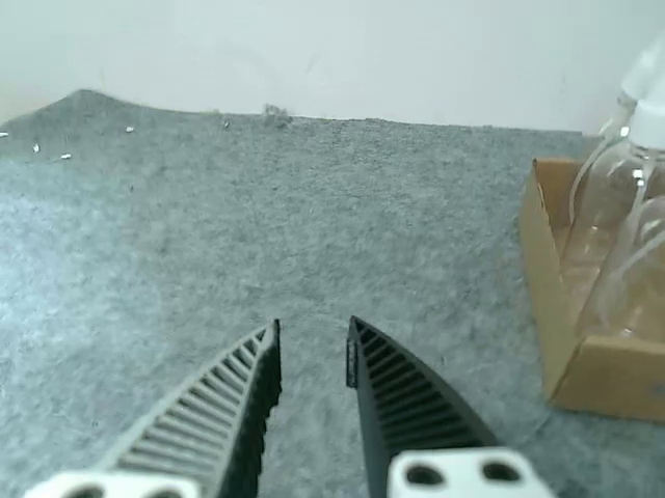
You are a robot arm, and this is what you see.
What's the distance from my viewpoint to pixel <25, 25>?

approx. 20.3 inches

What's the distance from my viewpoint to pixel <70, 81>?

approx. 21.7 inches

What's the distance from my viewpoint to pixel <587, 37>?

approx. 15.5 inches

